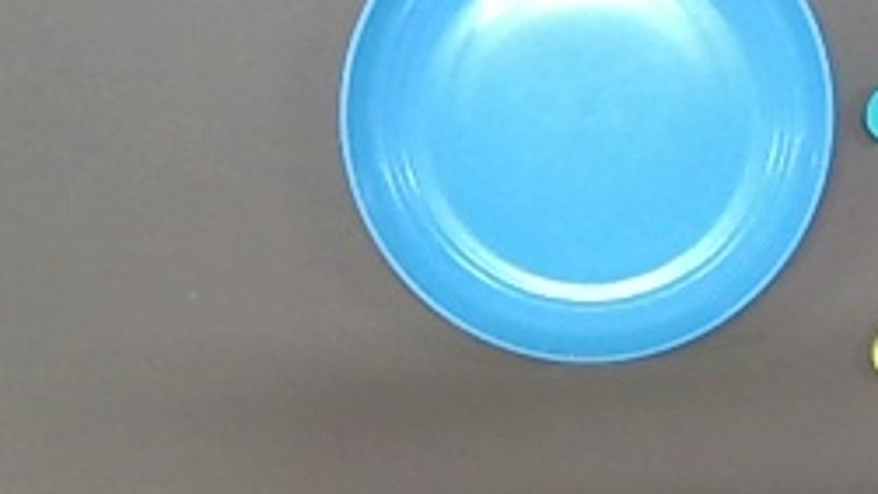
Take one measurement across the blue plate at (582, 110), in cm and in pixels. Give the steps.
Actual size ≈ 20.1 cm
Edges: (341, 115), (837, 115)
Apparent size = 837 - 341 = 496 px
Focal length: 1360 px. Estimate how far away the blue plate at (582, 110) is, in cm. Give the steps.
Depth = focal length × actual size / apparent size = 1360 × 20.1 / 496 = 55.1 cm
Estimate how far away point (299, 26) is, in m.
0.566
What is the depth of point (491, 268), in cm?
57.5
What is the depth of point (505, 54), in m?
0.561
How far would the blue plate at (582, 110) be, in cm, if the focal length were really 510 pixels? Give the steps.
Depth = focal length × actual size / apparent size = 510 × 20.1 / 496 = 20.7 cm
